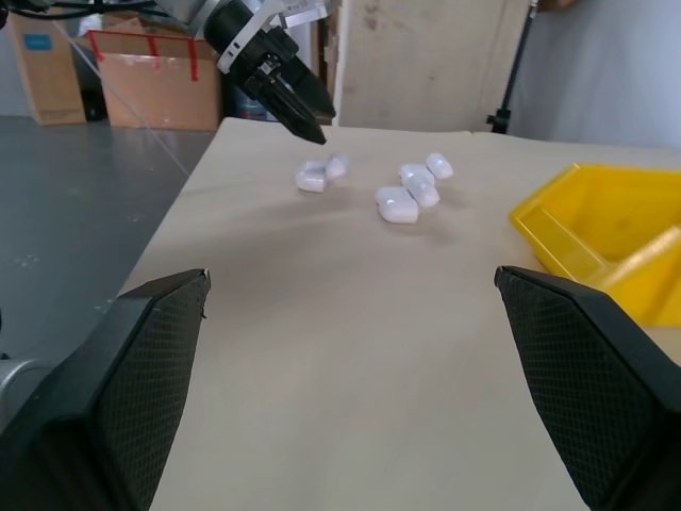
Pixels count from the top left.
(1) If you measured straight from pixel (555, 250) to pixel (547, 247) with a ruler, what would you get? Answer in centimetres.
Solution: 0.9 cm
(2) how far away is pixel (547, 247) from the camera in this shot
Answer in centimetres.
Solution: 32.3 cm
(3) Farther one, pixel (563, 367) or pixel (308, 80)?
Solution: Pixel (308, 80)
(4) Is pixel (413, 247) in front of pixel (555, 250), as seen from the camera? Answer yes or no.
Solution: No
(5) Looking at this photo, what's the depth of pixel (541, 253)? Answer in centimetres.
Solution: 32.8 cm
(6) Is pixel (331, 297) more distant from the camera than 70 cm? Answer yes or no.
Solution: No
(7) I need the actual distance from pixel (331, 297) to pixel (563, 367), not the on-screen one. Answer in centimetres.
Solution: 22.4 cm
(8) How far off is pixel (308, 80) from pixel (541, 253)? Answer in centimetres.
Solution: 25.7 cm
